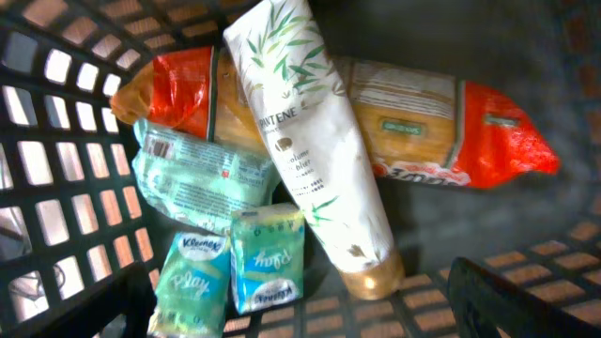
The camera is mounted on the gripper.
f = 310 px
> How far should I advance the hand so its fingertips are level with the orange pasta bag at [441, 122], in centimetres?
Roughly 13.2 centimetres.
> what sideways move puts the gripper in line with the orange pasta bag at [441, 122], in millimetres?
Around 97 millimetres right.
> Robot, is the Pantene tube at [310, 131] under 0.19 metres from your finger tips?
yep
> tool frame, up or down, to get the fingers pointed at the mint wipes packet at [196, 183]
You'd move down.
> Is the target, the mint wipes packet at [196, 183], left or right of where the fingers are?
Left, judging by the image.
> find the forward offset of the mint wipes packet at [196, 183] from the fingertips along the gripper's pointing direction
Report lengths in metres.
0.132 metres or so.
